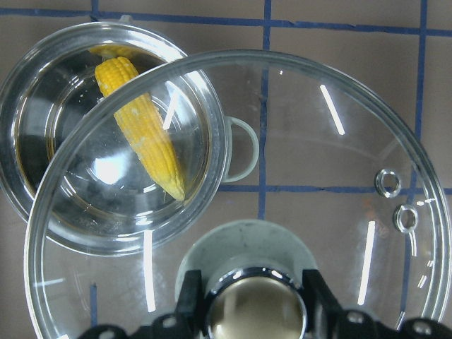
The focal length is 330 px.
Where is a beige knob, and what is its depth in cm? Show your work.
Position in the image: (259, 307)
Opposite edges: (211, 307), (302, 307)
Size in the image = 302 - 211 = 91 px
Actual size ≈ 3.7 cm
Depth = focal length · actual size / size in the image = 330 · 3.7 / 91 = 13.4 cm
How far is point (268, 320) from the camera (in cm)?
13.0
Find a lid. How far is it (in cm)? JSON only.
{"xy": [344, 185], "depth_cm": 49.3}
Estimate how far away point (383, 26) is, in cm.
47.9
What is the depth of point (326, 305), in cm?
12.3
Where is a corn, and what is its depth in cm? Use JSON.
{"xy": [138, 119], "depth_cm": 34.6}
